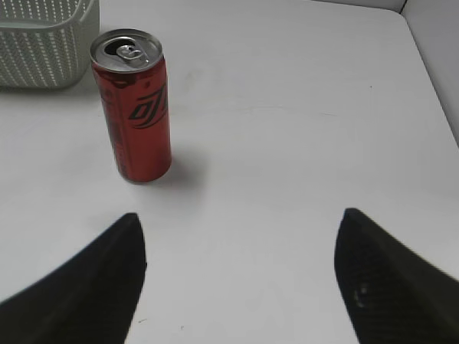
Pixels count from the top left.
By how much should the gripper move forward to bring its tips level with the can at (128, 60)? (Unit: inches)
About 7.4 in
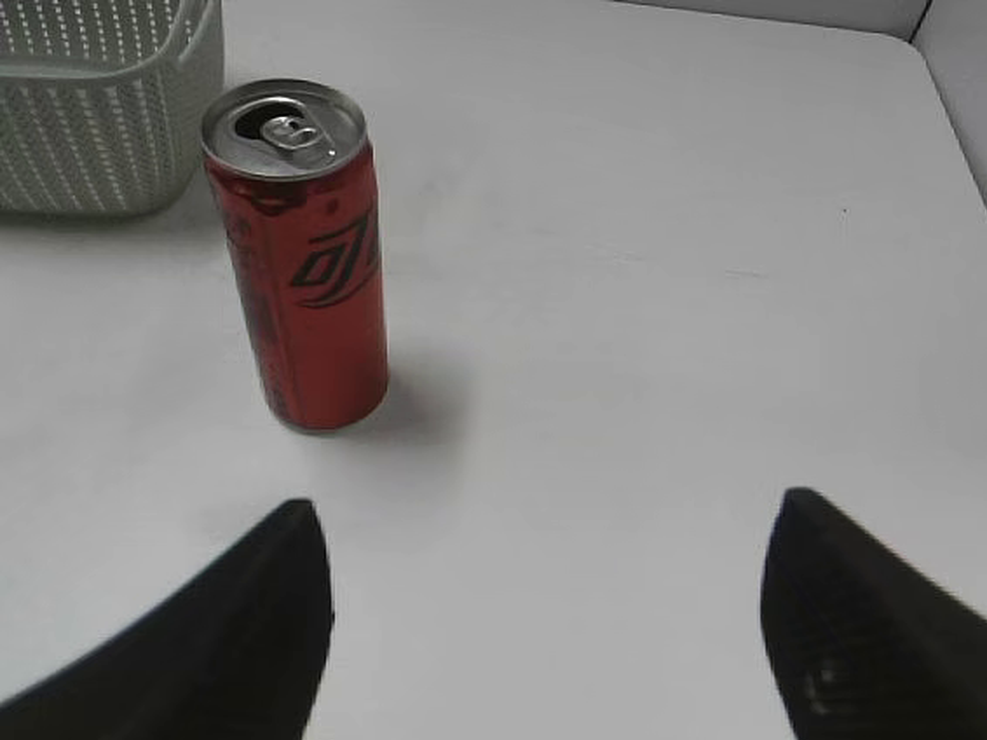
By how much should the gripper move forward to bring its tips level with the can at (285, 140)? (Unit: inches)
About 7.5 in
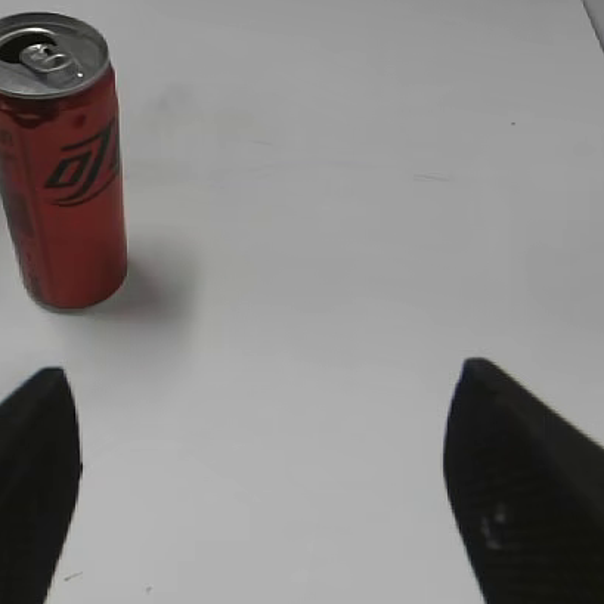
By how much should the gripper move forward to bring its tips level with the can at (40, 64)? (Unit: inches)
About 7.5 in
